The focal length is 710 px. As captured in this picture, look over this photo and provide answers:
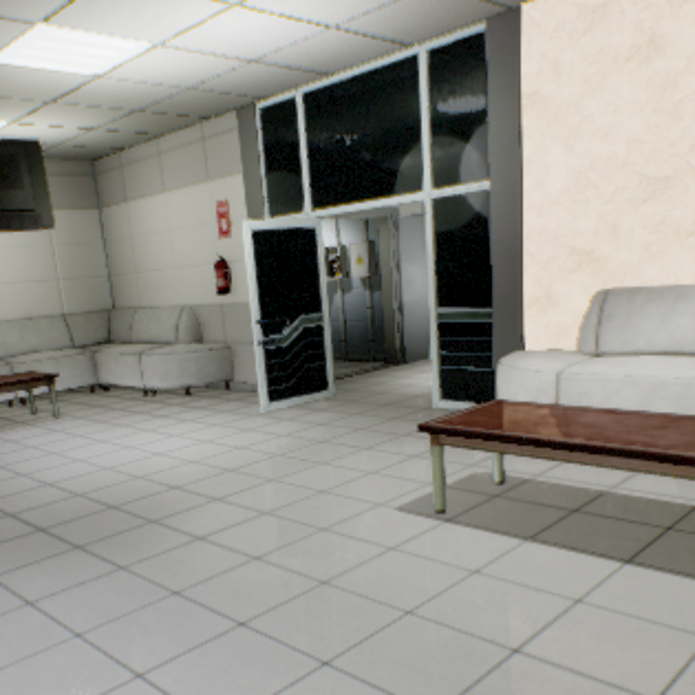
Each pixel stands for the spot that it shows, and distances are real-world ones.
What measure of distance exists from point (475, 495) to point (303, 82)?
5006 mm

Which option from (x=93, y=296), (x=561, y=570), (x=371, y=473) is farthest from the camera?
(x=93, y=296)

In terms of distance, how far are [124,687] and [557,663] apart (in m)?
1.57

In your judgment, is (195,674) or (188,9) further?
(188,9)

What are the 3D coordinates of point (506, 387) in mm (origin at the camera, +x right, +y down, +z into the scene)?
(1221, 351, 5595)

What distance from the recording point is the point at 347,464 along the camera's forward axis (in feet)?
17.2

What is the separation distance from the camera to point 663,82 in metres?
5.40

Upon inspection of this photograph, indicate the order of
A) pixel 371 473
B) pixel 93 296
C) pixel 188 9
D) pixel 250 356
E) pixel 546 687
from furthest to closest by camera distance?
pixel 93 296
pixel 250 356
pixel 188 9
pixel 371 473
pixel 546 687

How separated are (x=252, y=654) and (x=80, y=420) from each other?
19.4 feet

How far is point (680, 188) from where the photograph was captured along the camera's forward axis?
5.37 m

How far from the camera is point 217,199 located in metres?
9.00

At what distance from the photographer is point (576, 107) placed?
5.83 metres

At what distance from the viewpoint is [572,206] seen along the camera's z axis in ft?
19.4

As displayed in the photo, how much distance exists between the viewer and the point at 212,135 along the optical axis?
890 centimetres

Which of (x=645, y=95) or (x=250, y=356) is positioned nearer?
(x=645, y=95)

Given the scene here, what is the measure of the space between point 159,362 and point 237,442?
3073 millimetres

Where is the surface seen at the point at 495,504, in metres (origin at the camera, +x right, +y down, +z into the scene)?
(0.87, 0.95, 4.16)

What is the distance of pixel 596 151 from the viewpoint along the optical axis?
226 inches

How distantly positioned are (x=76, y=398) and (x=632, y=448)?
26.6 ft

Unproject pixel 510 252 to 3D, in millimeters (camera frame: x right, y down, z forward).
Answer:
(1368, -751, 6288)

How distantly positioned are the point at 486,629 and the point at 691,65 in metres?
4.32

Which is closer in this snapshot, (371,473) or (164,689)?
(164,689)

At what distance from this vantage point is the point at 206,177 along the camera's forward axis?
358 inches
